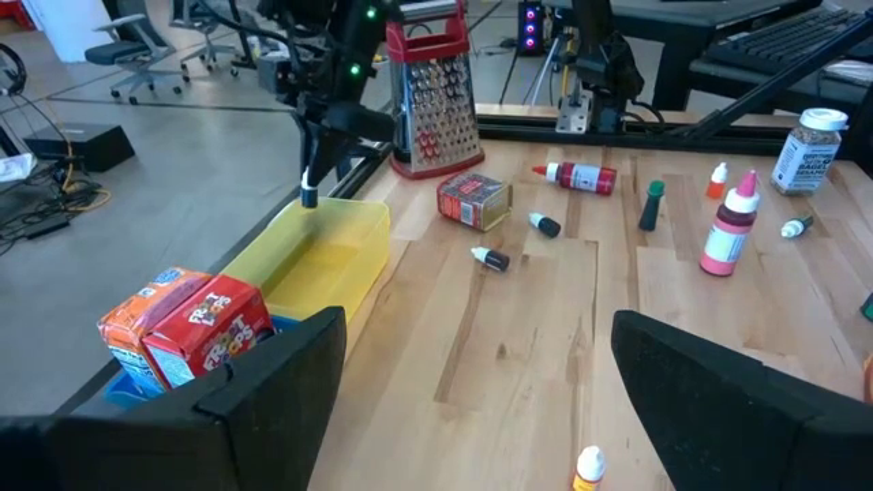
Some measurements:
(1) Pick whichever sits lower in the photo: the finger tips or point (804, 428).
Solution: point (804, 428)
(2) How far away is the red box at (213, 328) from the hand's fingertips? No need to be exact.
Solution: approximately 0.26 metres
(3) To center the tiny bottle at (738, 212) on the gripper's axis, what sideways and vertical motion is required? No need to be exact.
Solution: right by 0.25 metres, down by 0.04 metres
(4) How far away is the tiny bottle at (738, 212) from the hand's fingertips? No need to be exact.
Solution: approximately 0.38 metres
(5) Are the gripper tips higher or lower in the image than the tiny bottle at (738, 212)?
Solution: lower
